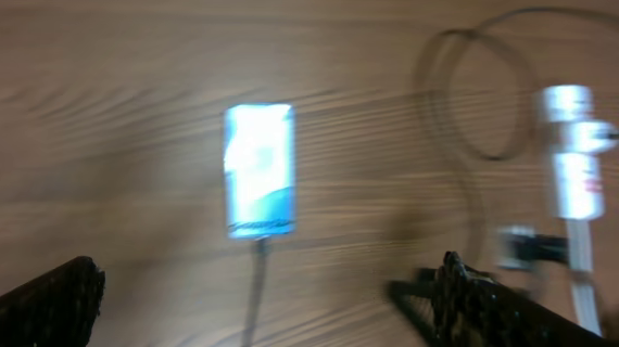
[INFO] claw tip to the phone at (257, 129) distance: 33.6 cm
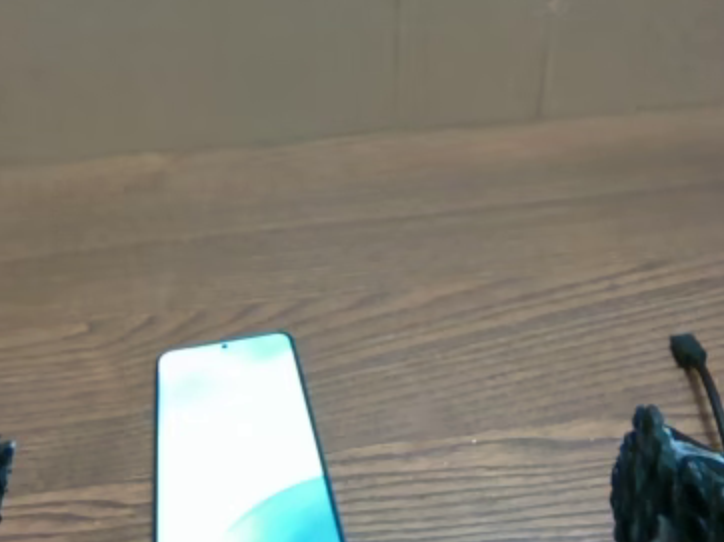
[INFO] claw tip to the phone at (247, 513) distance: 19.2 cm
